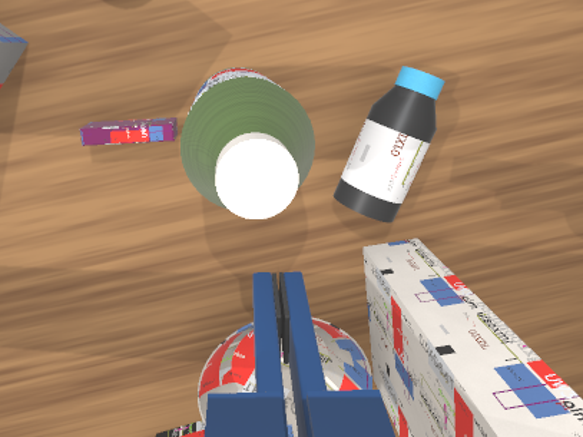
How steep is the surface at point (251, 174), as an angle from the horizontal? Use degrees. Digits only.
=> 0
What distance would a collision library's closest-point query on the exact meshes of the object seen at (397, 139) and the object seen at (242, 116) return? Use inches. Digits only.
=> 2.1
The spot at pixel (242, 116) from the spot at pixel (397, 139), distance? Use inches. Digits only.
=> 6.0
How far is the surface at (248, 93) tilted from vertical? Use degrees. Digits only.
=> 28
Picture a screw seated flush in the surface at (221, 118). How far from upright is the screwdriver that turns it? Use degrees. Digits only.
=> 63
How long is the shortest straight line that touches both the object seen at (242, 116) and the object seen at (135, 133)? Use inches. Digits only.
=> 0.5
